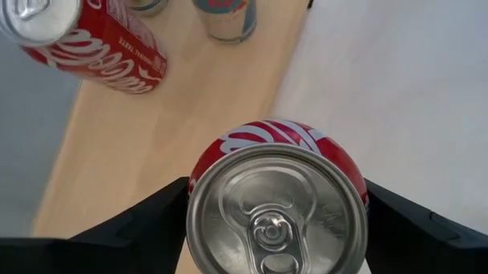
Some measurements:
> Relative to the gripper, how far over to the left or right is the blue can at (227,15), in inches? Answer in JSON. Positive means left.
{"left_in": 0.6}
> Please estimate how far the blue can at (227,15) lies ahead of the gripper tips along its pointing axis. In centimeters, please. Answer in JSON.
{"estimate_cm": 11.7}
